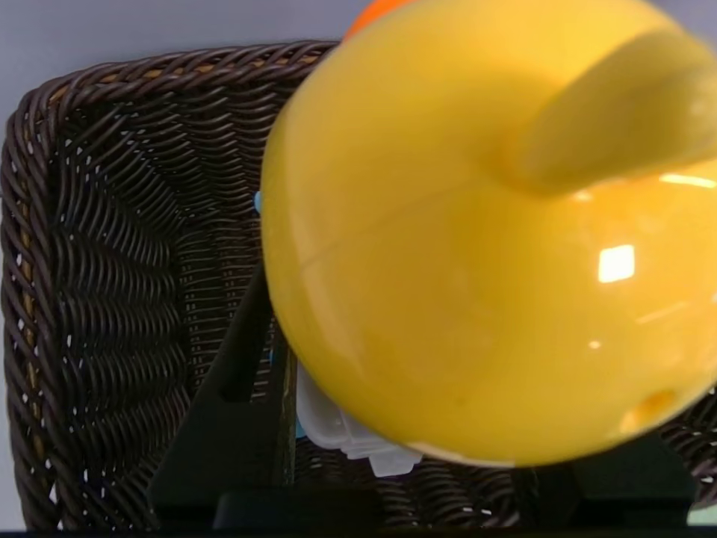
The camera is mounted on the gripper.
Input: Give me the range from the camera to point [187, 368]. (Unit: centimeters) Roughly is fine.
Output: The depth is 25 centimeters.
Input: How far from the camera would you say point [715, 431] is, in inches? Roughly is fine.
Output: Maybe 8 inches.
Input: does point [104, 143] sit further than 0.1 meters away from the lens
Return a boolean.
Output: True
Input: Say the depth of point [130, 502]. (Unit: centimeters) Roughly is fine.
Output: Around 17 centimeters.
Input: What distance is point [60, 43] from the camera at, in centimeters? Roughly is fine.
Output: Estimated at 18 centimeters.
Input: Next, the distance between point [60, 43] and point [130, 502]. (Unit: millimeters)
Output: Straight line: 173 millimeters.
